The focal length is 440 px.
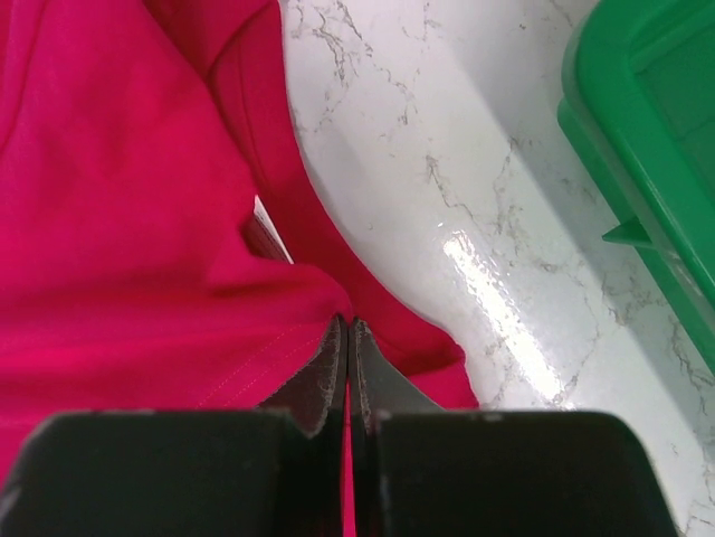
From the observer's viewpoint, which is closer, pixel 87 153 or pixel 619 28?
pixel 619 28

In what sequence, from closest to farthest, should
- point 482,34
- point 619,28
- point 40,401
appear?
point 619,28 < point 482,34 < point 40,401

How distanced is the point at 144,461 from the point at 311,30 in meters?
0.17

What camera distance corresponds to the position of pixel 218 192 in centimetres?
16.8

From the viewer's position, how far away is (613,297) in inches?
6.55

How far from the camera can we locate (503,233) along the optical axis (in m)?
0.17

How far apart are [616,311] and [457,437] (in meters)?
0.16

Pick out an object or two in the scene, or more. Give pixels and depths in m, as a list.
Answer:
- collar (279,291): 0.169 m

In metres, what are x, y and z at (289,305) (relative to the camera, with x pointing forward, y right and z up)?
(0.169, -0.025, -0.014)

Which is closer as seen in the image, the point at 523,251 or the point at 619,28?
the point at 619,28

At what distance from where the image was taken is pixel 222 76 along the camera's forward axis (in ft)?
0.54

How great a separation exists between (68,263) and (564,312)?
198 mm

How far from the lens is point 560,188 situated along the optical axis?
0.16 meters

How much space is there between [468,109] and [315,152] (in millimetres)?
60

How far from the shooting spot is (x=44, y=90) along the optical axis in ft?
0.54

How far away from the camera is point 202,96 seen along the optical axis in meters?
0.16

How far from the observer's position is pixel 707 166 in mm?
155

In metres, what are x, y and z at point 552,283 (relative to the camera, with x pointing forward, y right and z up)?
(0.168, 0.076, -0.005)
